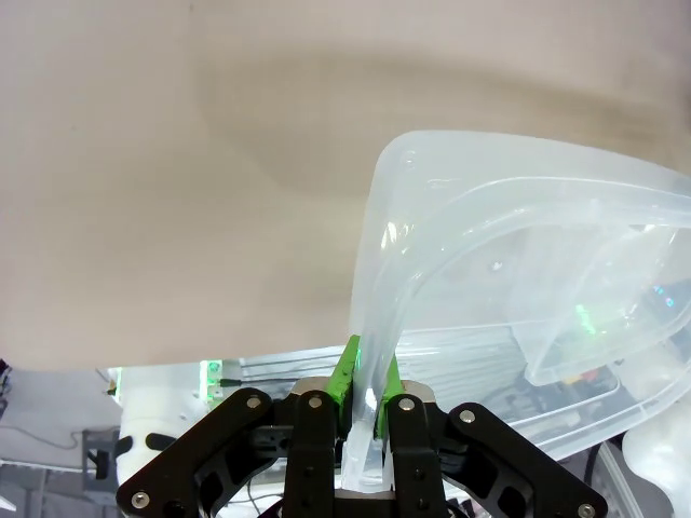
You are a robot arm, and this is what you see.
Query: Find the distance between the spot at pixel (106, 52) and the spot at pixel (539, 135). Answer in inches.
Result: 13.5 inches.
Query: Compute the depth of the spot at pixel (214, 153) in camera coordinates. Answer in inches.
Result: 10.3 inches.
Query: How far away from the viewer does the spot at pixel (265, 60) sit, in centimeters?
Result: 23.0 centimeters.
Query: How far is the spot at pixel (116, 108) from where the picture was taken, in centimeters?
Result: 22.4 centimeters.
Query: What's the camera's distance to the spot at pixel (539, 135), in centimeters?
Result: 30.0 centimeters.
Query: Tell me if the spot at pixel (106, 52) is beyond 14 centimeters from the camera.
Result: Yes.
